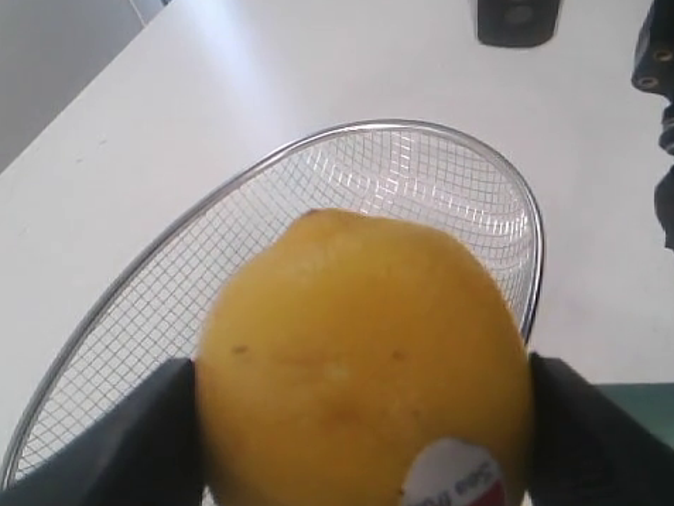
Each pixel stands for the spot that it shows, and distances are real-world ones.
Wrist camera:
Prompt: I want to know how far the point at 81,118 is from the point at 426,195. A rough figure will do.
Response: That's roughly 0.36 m.

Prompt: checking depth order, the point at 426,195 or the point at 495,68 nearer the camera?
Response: Closer: the point at 426,195

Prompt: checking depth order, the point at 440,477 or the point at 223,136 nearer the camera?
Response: The nearer one is the point at 440,477.

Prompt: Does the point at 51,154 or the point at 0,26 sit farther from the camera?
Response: It would be the point at 0,26.

